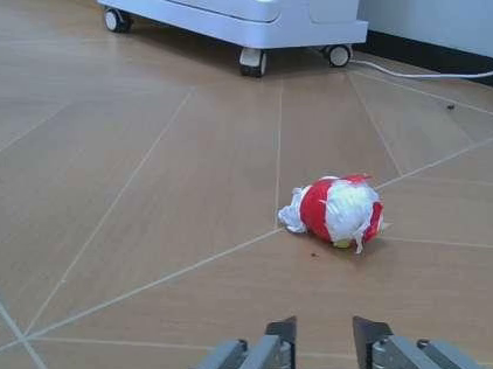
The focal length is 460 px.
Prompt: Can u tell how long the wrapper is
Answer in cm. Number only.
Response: 7.9

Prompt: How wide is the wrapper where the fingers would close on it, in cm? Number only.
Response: 5.4

